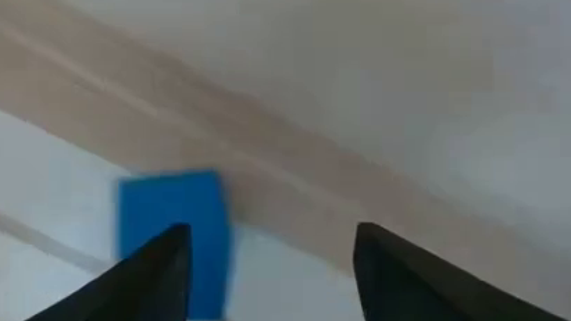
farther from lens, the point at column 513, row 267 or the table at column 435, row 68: The point at column 513, row 267
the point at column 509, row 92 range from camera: 12cm
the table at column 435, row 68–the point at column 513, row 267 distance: 7cm
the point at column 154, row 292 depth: 7cm
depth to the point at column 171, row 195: 13cm
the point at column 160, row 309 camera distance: 7cm
